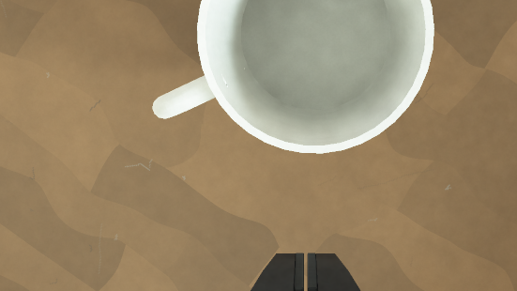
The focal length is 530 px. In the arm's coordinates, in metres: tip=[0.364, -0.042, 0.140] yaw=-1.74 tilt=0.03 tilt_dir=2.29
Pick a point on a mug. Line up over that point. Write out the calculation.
Mug: at (310, 61)
Going straight down, the gripper lands at: (311, 151)
Error right in the picture ≈ -0.001 m
Error up in the picture ≈ 0.051 m
Picture right, in the arm's axes = (cos(yaw), sin(yaw)) = (cos(-1.74), sin(-1.74)) = (-0.168, -0.986)
Picture up, in the arm's axes = (-sin(yaw), cos(yaw)) = (0.986, -0.168)
Move = error right × picture right + error up × picture up = -0.001 × (-0.168, -0.986) + 0.051 × (0.986, -0.168) = (0.050, -0.008) m
Goal = tip + move = (0.364, -0.042) + (0.050, -0.008) = (0.414, -0.050) m
Length of the move = √(0.050² + (-0.008)²) = 0.051 m
Lined up before moving (within 0.02 m)? 0.051 ≥ 0.02, so no
